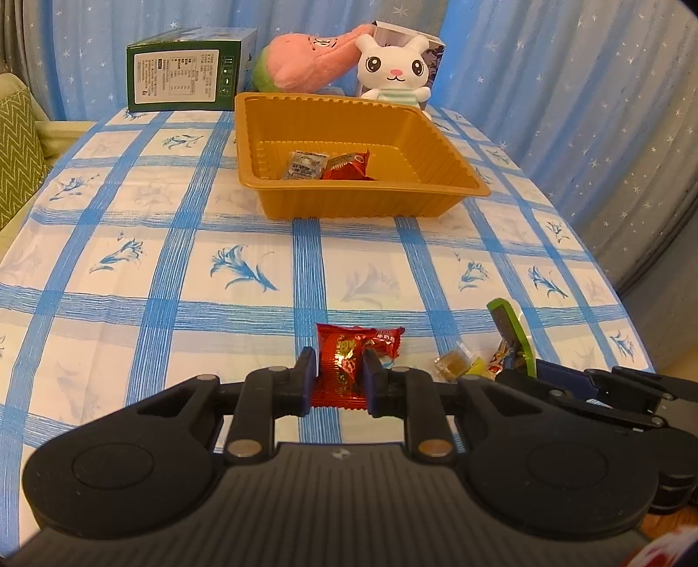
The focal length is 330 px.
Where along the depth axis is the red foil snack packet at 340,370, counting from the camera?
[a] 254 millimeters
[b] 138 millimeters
b

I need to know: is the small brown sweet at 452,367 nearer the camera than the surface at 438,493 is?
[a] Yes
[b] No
b

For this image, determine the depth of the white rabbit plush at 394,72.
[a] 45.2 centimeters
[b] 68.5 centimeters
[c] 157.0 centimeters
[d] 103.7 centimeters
a

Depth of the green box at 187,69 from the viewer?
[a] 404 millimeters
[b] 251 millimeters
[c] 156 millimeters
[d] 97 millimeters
a

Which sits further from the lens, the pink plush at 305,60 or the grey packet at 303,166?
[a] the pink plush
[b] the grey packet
a

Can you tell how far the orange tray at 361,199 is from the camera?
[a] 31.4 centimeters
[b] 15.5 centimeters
a

